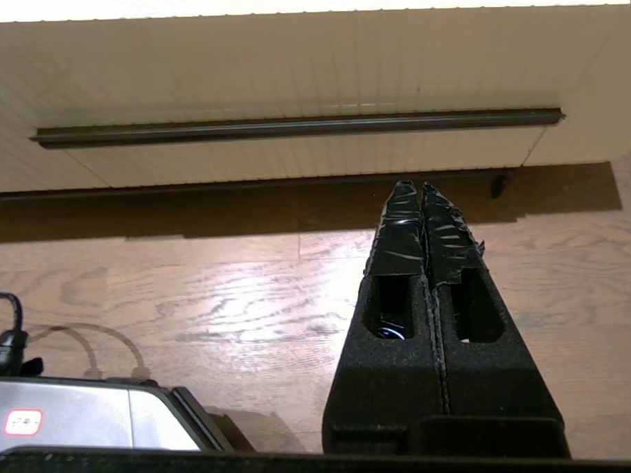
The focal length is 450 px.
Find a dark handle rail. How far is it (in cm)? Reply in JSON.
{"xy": [298, 127], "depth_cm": 49.8}
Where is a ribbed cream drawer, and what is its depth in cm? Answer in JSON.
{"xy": [292, 78], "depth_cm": 43.2}
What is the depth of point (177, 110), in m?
0.470
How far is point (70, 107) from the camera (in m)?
0.450
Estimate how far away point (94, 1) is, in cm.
34.8
